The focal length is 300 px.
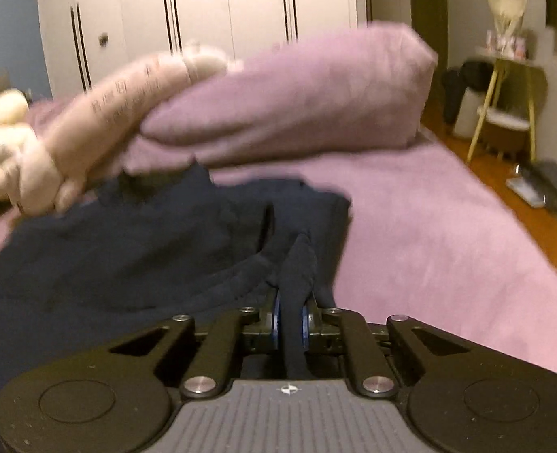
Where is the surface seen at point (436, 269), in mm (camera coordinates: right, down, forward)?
(158, 43, 272)

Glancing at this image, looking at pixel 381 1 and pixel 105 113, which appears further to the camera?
pixel 381 1

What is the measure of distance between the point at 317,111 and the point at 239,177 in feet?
0.569

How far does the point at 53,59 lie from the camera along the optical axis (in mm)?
1664

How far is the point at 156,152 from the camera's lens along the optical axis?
566mm

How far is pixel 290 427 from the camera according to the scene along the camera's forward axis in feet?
0.150

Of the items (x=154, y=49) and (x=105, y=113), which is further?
(x=154, y=49)

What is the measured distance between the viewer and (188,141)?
0.545 meters

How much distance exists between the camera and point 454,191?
0.391 m

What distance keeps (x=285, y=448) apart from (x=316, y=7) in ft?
7.139

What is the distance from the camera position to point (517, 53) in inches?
43.58

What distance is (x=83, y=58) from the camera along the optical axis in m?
1.706

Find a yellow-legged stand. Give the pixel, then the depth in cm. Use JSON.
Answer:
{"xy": [507, 119], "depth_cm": 141.8}

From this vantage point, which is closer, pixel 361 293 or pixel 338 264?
pixel 361 293

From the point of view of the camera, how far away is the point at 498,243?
0.936 ft

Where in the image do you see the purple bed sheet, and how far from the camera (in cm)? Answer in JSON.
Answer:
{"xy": [446, 254], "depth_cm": 28.8}

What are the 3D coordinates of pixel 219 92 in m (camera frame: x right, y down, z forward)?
(-0.115, -0.258, 0.538)

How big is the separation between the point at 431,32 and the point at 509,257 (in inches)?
132.71

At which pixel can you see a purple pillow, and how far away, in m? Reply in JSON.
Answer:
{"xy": [296, 99], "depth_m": 0.487}

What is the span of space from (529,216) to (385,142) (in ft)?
3.876
